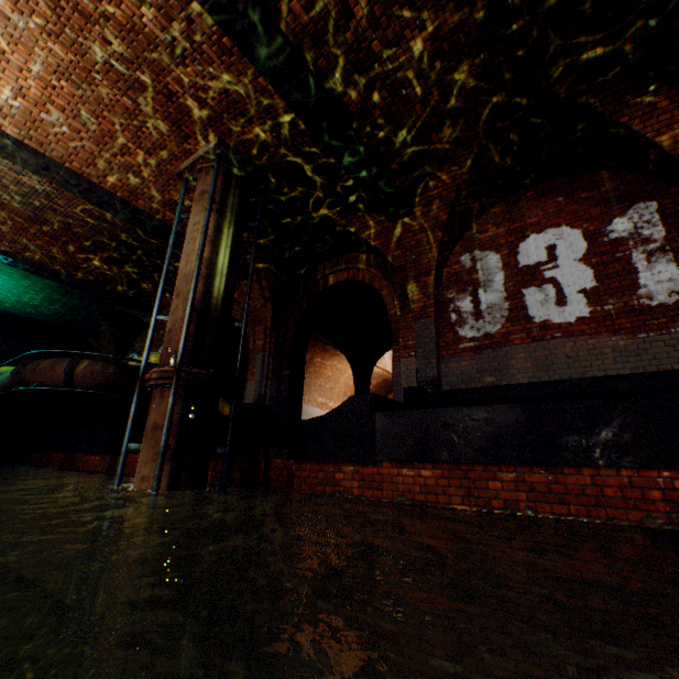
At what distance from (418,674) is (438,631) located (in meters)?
0.53

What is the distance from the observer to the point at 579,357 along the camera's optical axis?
5.98 m

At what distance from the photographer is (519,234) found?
7.16 metres

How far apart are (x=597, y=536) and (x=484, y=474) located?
44.5 inches

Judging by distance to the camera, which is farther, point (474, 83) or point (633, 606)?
point (474, 83)

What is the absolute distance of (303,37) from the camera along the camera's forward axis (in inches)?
179

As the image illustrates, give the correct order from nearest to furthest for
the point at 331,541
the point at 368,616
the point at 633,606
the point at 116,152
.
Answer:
1. the point at 633,606
2. the point at 368,616
3. the point at 331,541
4. the point at 116,152

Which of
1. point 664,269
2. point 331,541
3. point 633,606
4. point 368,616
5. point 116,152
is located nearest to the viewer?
point 633,606

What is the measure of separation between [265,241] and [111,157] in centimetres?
365

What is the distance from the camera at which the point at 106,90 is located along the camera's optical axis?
18.3ft

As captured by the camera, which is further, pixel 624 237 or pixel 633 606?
pixel 624 237

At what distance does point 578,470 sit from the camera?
149 inches

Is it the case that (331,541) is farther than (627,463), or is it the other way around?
(331,541)

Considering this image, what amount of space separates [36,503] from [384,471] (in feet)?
43.3

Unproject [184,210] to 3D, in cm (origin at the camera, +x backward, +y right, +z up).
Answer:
(-797, -356, 295)

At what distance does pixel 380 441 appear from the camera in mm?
5102

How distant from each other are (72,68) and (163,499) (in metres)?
6.54

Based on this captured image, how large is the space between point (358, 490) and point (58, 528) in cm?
1046

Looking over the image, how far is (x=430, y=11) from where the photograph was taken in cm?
449

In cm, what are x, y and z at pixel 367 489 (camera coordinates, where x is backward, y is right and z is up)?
(-508, 39, -214)

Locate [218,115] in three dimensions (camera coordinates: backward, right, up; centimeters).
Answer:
(-587, -205, 380)

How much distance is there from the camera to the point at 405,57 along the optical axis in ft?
16.2

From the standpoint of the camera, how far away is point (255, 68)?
4.76 meters
